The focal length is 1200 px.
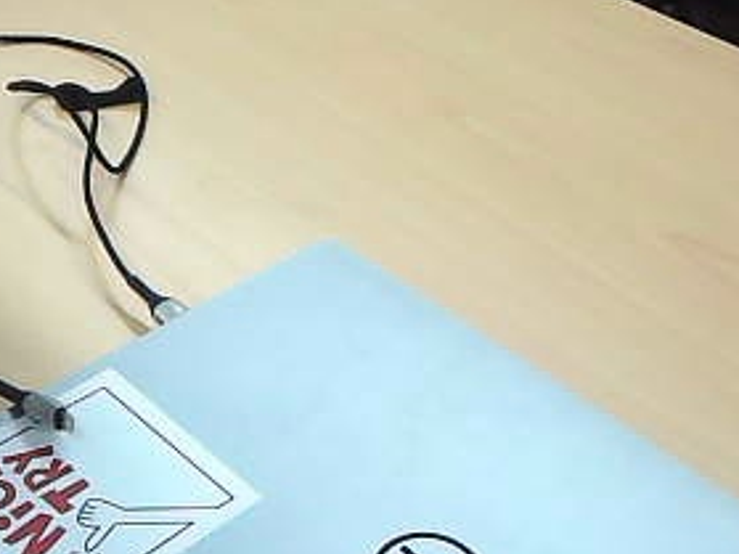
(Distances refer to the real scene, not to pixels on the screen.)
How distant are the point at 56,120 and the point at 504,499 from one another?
0.35 meters

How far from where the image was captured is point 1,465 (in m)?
0.42

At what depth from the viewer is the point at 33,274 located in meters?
0.54

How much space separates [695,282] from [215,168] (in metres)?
0.25

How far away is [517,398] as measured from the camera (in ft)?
1.58

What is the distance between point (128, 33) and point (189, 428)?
36.2 centimetres

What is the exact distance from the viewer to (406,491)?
436 millimetres

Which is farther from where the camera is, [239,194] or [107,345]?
[239,194]

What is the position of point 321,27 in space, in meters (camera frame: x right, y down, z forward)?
(-0.030, -0.157, 0.769)

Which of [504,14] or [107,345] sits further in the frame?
[504,14]

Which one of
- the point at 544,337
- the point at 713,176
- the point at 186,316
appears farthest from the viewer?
the point at 713,176

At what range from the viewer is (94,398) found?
1.495 feet

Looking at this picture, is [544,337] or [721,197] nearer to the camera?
[544,337]

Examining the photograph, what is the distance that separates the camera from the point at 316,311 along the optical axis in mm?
511

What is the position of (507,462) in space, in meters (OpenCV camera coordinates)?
(0.052, 0.070, 0.454)

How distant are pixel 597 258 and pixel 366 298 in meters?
0.14

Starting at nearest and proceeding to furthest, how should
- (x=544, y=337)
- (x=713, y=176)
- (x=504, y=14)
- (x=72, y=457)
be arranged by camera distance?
(x=72, y=457), (x=544, y=337), (x=713, y=176), (x=504, y=14)

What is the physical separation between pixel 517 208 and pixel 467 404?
0.589ft

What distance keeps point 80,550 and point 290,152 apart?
30.1cm

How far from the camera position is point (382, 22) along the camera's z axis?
78.4cm

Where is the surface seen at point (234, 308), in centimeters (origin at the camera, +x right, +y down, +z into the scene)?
(-5.7, 1.3, 50.8)

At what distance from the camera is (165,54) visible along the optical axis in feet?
2.37

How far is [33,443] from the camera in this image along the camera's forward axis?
1.427ft
